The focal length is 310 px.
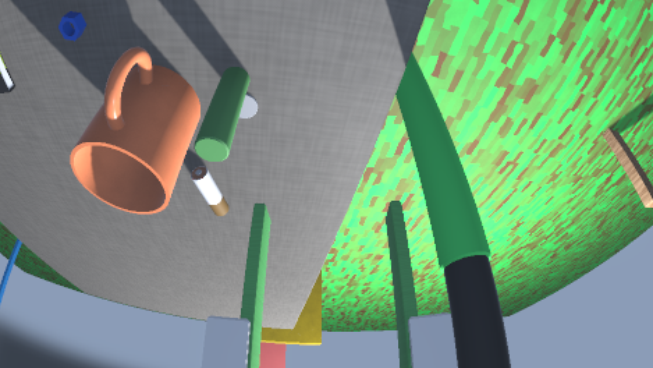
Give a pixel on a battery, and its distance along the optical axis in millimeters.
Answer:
(209, 190), 289 millimeters

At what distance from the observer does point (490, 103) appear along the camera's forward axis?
39.91 inches

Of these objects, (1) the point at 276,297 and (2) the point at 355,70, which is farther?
(1) the point at 276,297

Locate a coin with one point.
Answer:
(248, 108)

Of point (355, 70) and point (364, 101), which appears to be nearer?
point (355, 70)

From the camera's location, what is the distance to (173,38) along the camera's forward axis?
0.18 m

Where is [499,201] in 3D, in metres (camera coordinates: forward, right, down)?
(1.543, 0.971, 0.107)

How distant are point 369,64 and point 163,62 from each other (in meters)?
0.15

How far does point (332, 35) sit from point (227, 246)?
1.108 ft

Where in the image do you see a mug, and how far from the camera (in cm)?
[141, 134], 15.9 cm

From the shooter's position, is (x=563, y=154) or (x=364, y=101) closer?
(x=364, y=101)

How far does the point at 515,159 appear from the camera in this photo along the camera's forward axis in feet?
4.15

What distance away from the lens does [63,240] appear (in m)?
0.46

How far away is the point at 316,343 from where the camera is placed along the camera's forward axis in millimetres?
1596

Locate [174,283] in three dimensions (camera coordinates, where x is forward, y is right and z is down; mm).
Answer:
(586, -326, 219)

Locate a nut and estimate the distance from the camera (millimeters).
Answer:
[68,28], 151 millimeters

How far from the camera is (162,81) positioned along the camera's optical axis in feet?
0.61

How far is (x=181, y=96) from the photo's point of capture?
19.8 centimetres

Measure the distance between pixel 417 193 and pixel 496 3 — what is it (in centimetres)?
94.3

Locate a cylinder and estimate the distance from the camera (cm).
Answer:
(222, 116), 16.7 cm

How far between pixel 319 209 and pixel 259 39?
8.19 inches

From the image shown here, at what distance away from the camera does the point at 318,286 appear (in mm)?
1813
